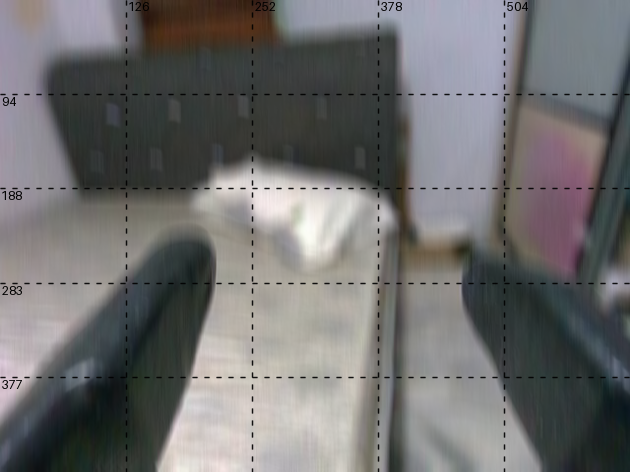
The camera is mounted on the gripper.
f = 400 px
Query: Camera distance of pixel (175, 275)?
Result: 7.7 cm
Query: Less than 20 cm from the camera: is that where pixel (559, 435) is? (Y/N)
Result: Y
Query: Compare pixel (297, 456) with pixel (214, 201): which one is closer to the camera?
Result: Pixel (297, 456)
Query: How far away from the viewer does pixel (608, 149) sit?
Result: 93.2 cm
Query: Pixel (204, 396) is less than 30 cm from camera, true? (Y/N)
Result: N
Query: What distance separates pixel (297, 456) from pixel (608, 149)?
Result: 95.4 cm
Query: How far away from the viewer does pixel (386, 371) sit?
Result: 68.4 cm
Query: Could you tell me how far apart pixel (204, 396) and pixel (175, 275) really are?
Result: 62.3 cm
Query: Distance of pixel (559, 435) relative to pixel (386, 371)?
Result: 65.2 cm
